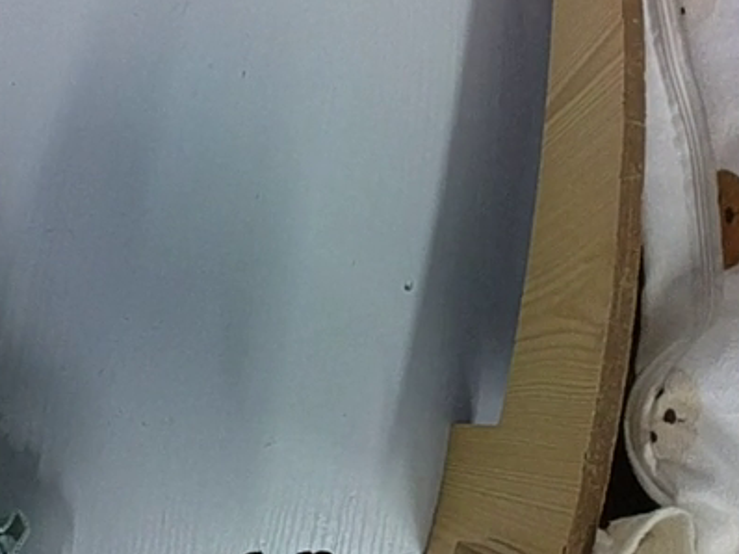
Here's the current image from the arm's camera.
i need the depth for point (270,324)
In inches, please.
10.2 inches
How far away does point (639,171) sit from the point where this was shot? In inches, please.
7.3 inches
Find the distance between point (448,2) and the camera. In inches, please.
12.4 inches
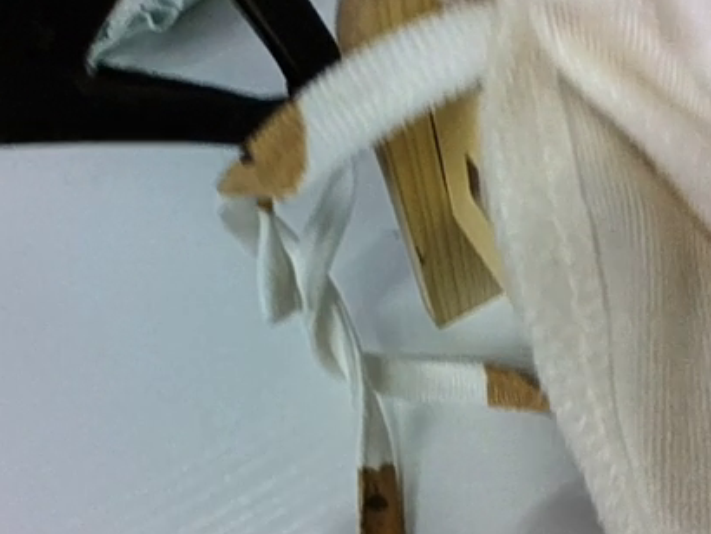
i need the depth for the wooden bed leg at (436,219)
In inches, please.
4.8 inches
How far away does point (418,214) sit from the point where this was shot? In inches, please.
4.8 inches
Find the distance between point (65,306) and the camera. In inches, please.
8.1 inches
